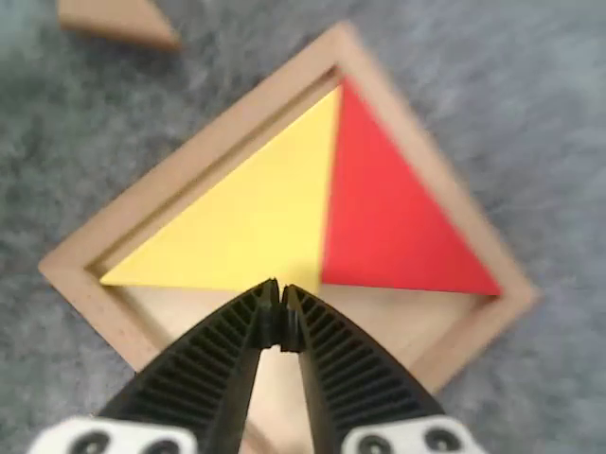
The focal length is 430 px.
### How far is the spot at pixel <157, 390> from the red triangle @ <383, 218>, in inches? Tell me briefly.
Straight line: 3.6 in.

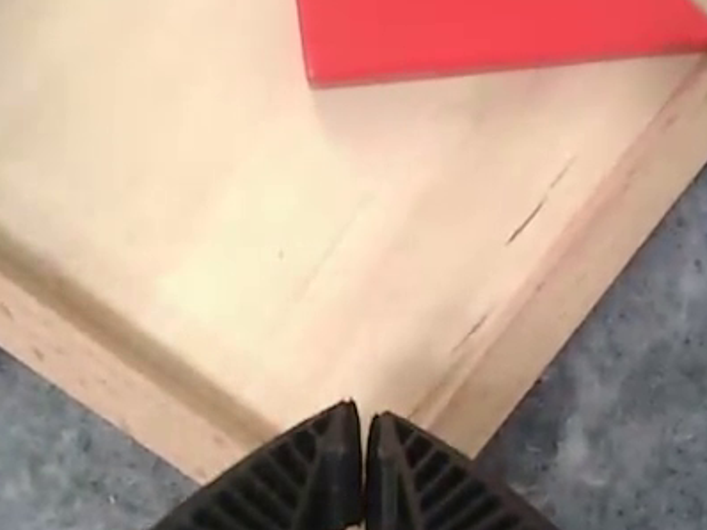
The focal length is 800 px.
### How far is the spot at pixel <599, 59> from the square wooden tray @ <640, 216>, in inches? Tell me briefly.
Straight line: 1.1 in.

